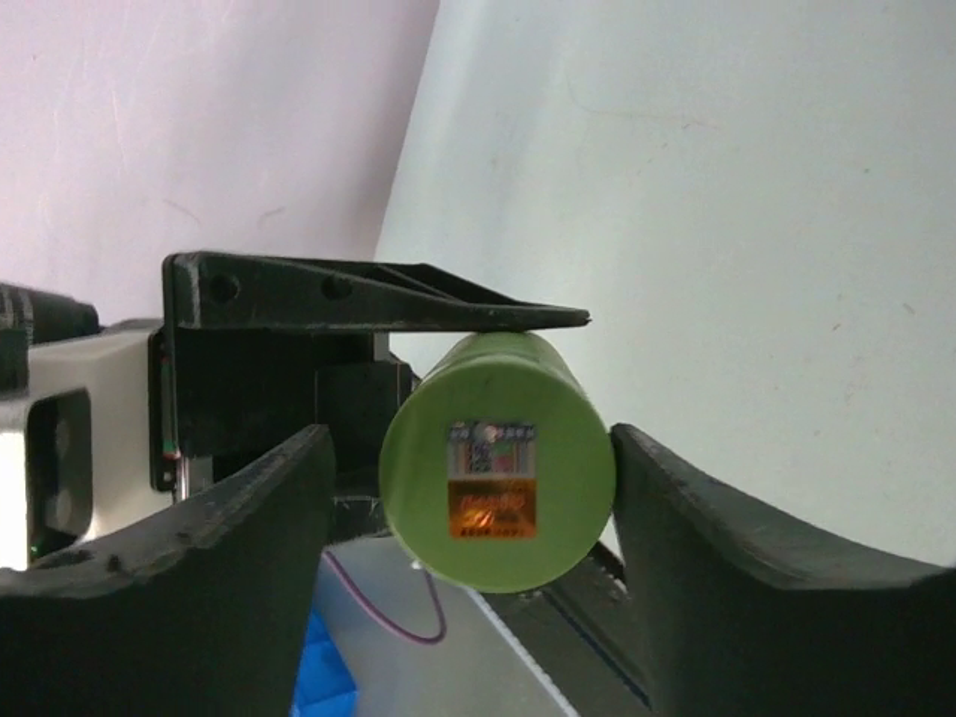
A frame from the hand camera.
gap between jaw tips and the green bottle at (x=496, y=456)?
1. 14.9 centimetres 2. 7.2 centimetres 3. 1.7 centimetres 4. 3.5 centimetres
3.
